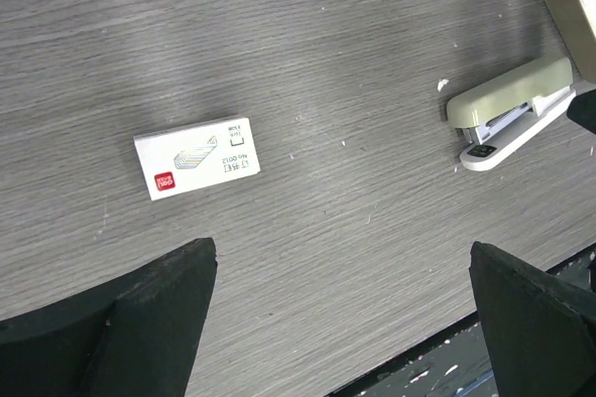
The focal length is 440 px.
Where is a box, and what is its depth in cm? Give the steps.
Location: (196, 156)
Endpoints: (143, 169), (252, 141)
Size in the image = √((252 − 143)² + (169 − 141)²) = 113 px
True size ≈ 5.4 cm
Depth = focal length × true size / size in the image = 440 × 5.4 / 113 = 21.0 cm
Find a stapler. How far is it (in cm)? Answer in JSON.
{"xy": [590, 8], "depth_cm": 30.7}
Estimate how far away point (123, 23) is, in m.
0.20
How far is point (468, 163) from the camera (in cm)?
30.5
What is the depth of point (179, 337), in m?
0.12
